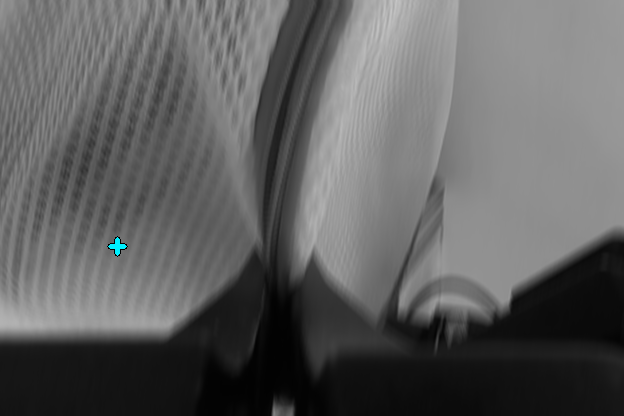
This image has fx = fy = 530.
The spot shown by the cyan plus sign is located 4.4 cm from the end effector's fingertips.
